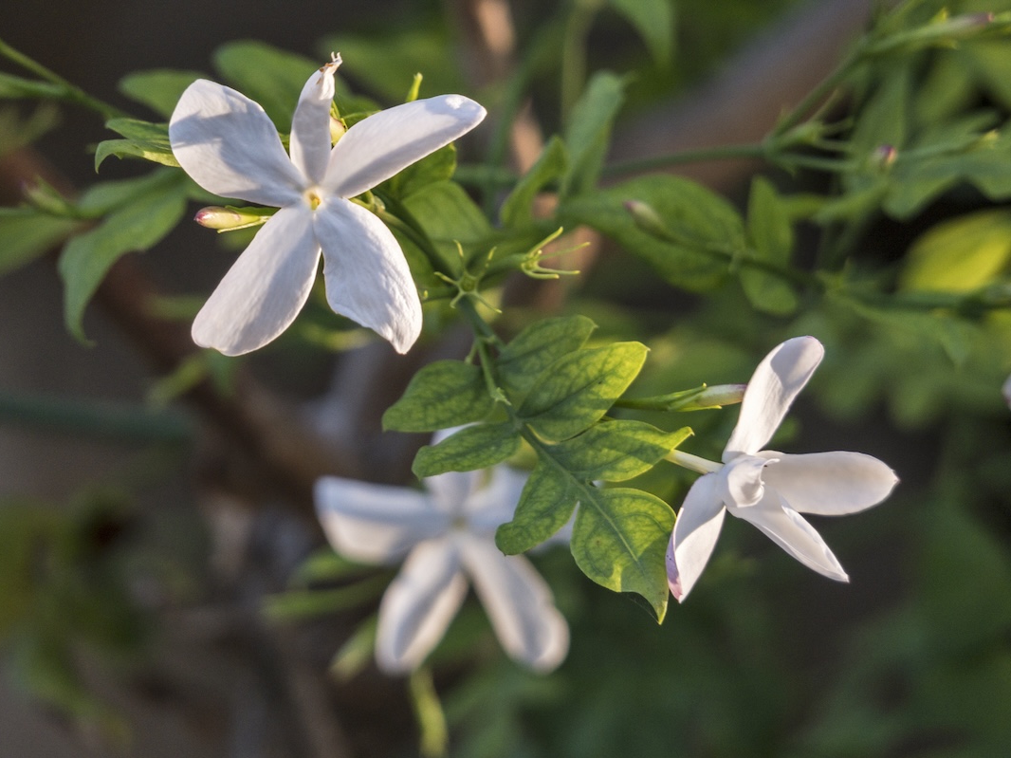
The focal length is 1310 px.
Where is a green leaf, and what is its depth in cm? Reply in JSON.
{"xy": [674, 215], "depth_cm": 20.1}
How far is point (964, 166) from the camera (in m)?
0.208
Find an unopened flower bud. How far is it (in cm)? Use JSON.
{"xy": [230, 217], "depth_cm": 15.5}
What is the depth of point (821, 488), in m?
0.158
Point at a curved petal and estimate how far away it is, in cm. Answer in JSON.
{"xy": [396, 141], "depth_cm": 14.6}
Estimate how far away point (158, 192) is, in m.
0.199
